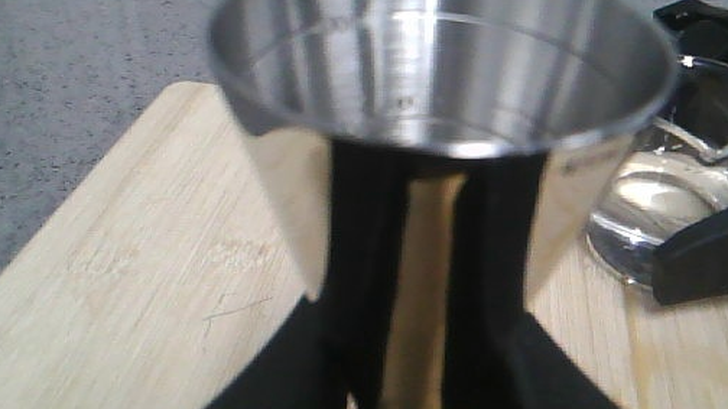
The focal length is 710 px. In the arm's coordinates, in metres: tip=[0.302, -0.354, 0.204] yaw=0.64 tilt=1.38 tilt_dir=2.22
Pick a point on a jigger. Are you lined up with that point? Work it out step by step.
Jigger: pixel (441, 106)
Going straight down, the gripper lands at: (408, 319)
Offset right in the image ≈ 0.004 m
Offset up in the image ≈ 0.001 m
Image right, in the arm's axes = (cos(yaw), sin(yaw)) = (cos(0.64), sin(0.64)) = (0.802, 0.597)
Image up, in the arm's axes = (-sin(yaw), cos(yaw)) = (-0.597, 0.802)
Move = offset right × image right + offset up × image up = 0.004 × (0.802, 0.597) + 0.001 × (-0.597, 0.802) = (0.003, 0.003) m
New position = tip + move = (0.302, -0.354) + (0.003, 0.003) = (0.305, -0.351) m
Distance to move = √(0.003² + 0.003²) = 0.004 m
Lined up (within 0.02 m)? 0.004 < 0.02, so yes
